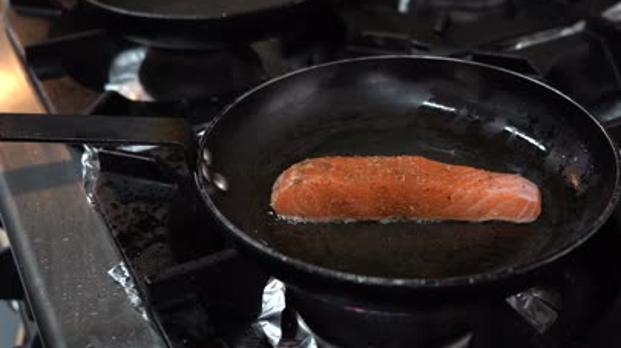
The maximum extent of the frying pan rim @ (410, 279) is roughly 23 cm.
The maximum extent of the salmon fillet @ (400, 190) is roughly 17 cm.
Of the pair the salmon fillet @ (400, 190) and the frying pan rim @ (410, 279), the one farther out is the salmon fillet.
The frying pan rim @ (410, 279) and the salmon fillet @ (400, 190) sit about 11 cm from each other.
